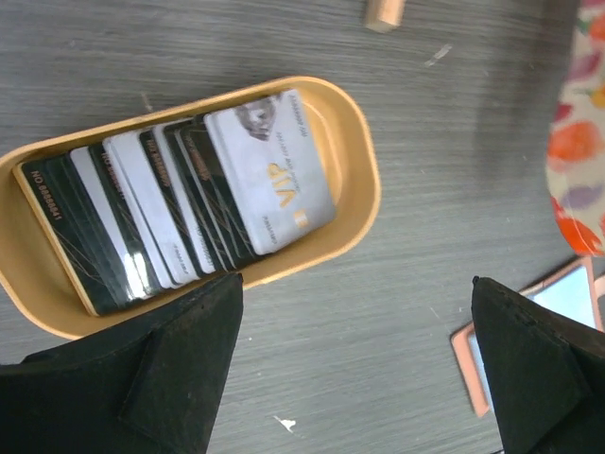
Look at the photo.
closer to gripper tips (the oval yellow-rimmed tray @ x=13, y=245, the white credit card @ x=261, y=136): the white credit card
